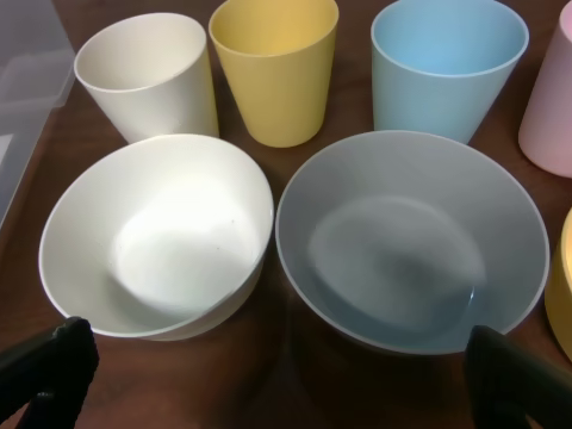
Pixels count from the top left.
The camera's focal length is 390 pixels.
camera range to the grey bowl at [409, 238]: 23 cm
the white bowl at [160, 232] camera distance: 25 cm
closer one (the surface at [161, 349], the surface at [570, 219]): The surface at [570, 219]
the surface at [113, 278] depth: 23 cm
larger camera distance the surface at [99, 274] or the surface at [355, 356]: The surface at [99, 274]
